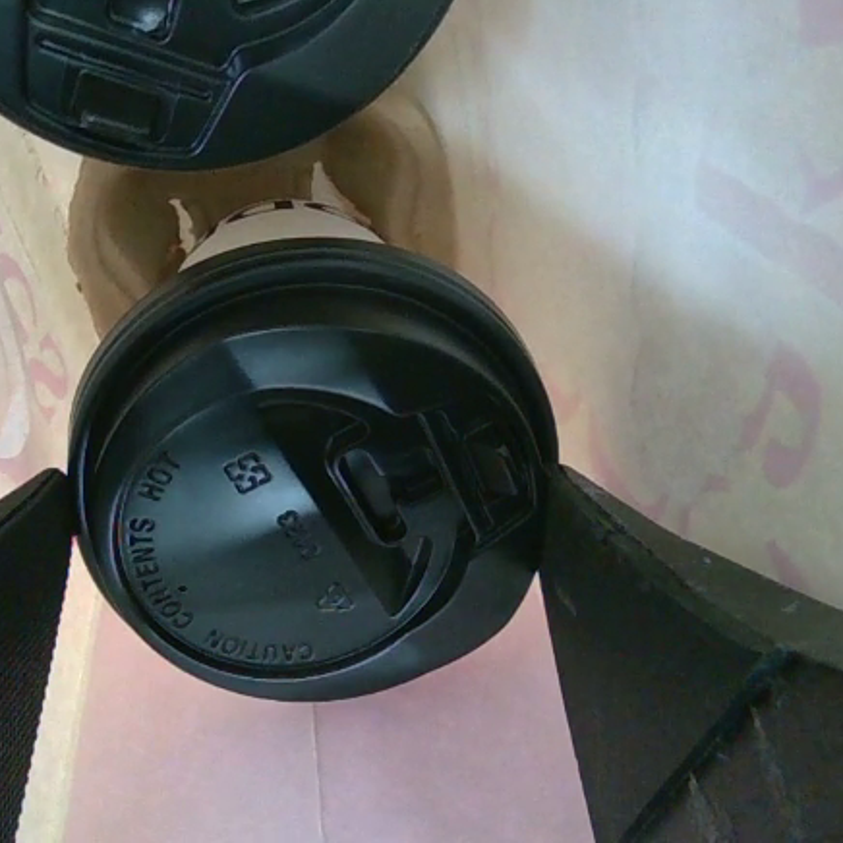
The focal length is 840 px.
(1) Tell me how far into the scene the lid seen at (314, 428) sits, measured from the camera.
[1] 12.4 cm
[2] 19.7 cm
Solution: 1
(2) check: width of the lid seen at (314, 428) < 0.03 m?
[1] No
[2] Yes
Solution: 1
